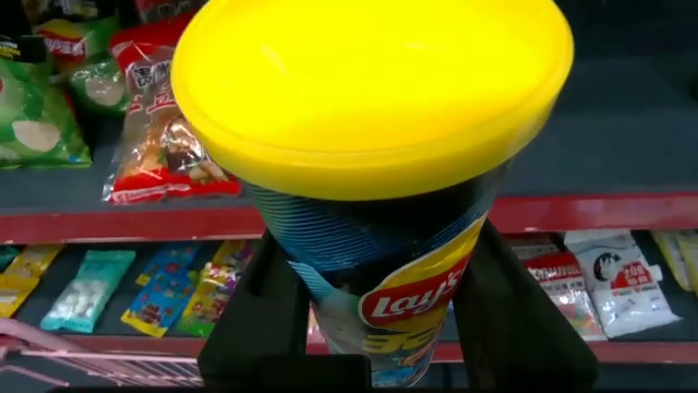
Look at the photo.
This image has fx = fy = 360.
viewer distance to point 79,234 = 452 millimeters
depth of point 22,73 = 472 millimeters
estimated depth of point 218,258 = 840 millimeters
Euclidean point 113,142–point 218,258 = 373 millimeters
